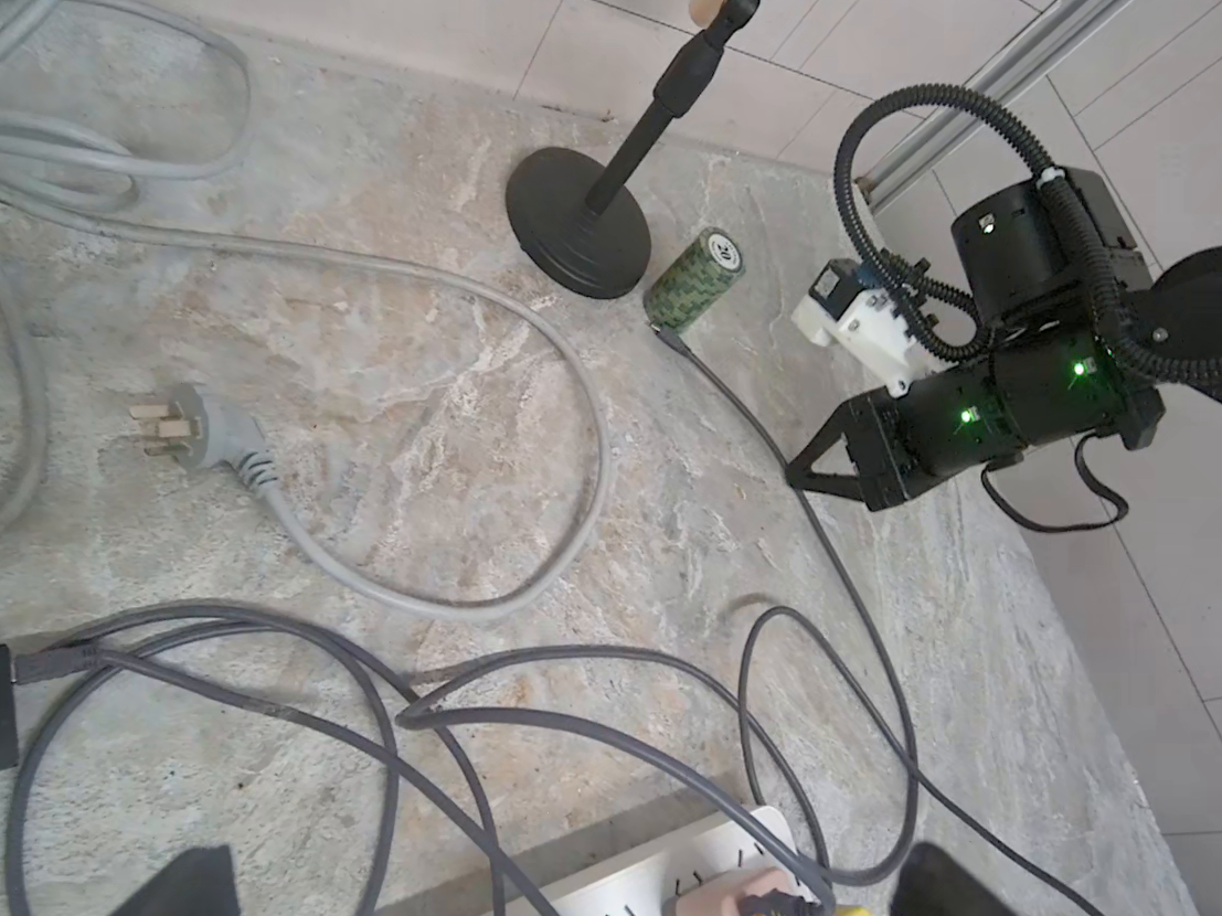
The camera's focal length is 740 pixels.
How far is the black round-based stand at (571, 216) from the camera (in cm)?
48.9
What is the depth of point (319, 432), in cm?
36.7
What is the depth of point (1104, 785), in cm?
59.0
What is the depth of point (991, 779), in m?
0.522
